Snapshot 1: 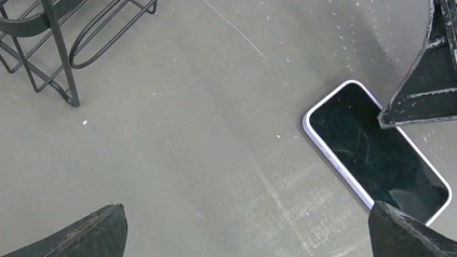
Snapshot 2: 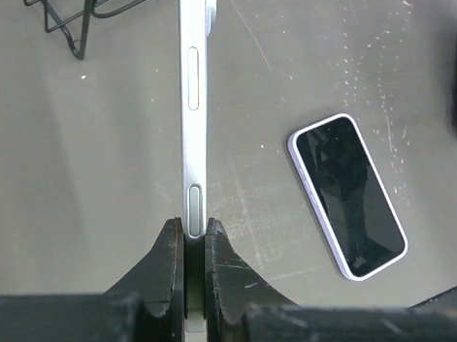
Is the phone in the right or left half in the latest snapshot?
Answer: right
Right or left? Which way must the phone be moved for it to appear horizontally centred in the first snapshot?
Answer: left
